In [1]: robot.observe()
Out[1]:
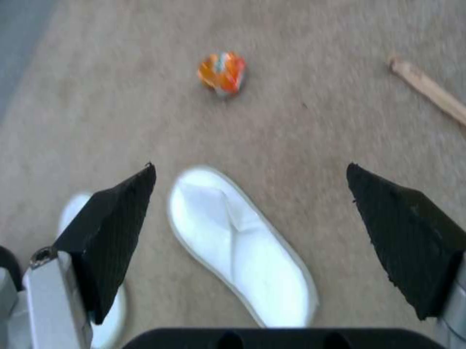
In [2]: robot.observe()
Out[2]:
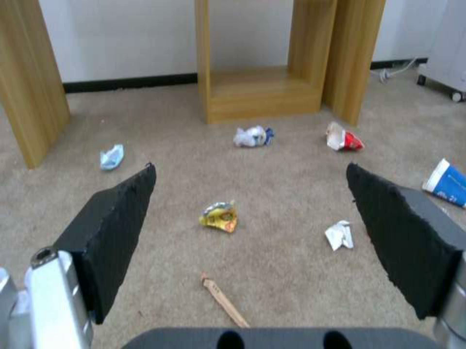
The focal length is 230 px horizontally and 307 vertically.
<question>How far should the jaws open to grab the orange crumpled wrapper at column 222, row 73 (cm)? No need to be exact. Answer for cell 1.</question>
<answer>My estimate is 9 cm.</answer>
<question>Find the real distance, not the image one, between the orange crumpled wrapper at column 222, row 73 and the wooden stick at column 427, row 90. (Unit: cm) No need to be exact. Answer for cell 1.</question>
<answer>Looks like 32 cm.</answer>
